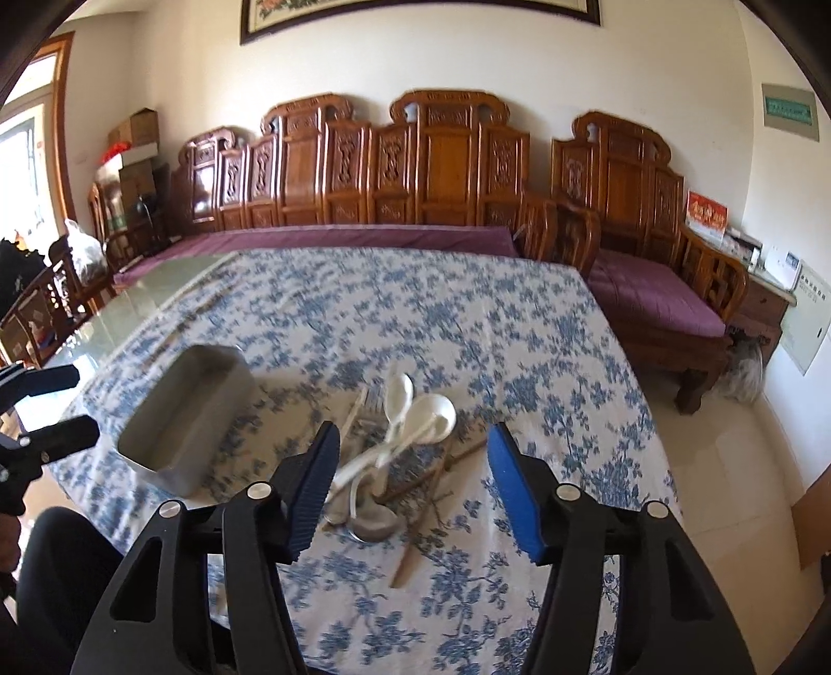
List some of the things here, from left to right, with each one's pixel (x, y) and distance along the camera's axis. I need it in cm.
gray rectangular tray: [171, 439]; 31.9 cm
white plastic spoon: [370, 522]; 24.6 cm
white plastic spoon: [398, 399]; 37.9 cm
carved wooden sofa: [444, 158]; 119.6 cm
wooden chopstick: [452, 460]; 32.1 cm
purple seat cushion: [493, 241]; 114.7 cm
wooden armchair: [558, 229]; 85.2 cm
purple seat cushion: [625, 286]; 83.6 cm
carved wooden sofa: [669, 297]; 81.8 cm

